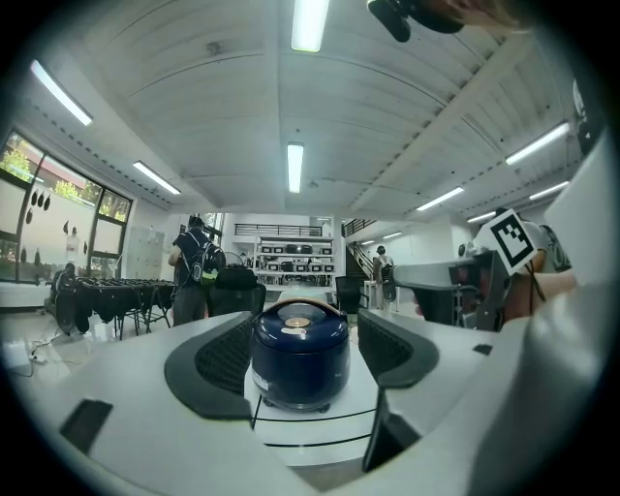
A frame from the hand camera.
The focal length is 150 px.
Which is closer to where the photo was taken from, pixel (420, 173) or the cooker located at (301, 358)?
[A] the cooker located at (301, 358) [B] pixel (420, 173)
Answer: A
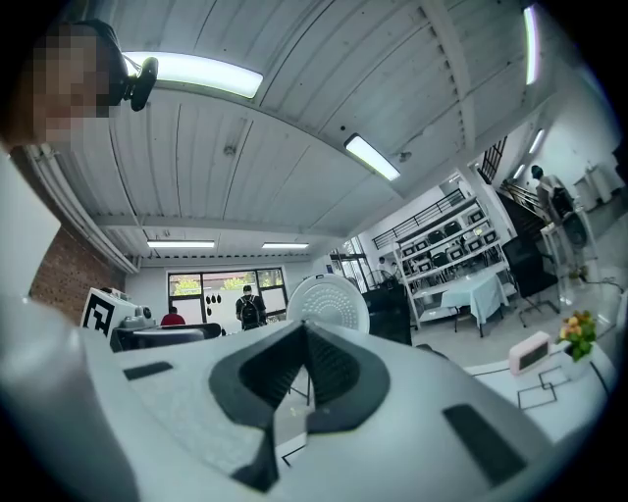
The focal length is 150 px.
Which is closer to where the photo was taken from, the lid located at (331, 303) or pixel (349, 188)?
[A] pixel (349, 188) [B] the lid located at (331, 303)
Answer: B
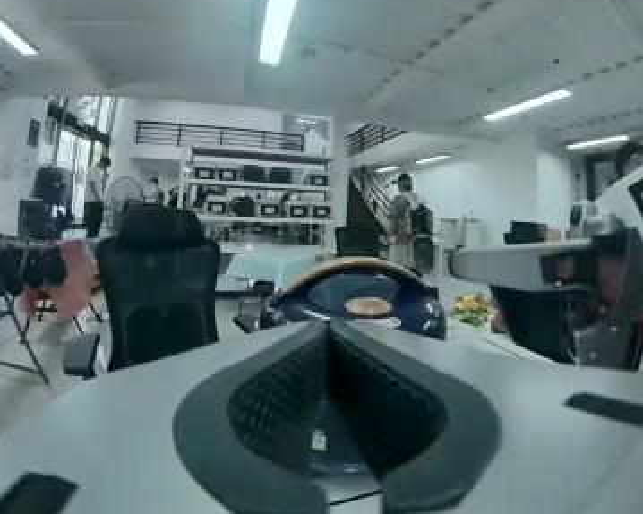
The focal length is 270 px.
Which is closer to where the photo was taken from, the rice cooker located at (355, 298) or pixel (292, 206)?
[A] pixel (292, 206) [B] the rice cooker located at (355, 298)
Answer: B
